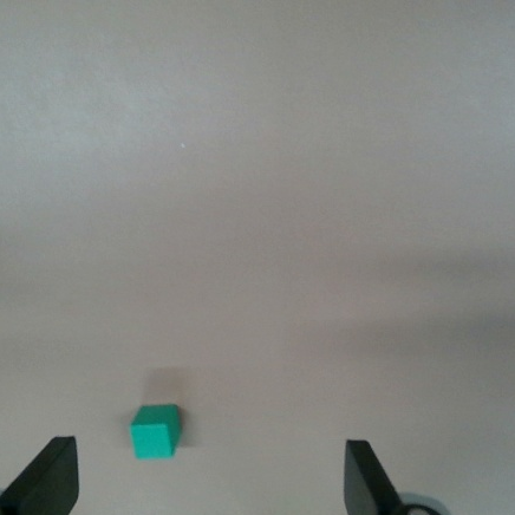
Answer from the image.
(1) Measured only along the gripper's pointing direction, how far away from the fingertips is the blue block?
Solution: roughly 373mm
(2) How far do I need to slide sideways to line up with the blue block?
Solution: 96mm left
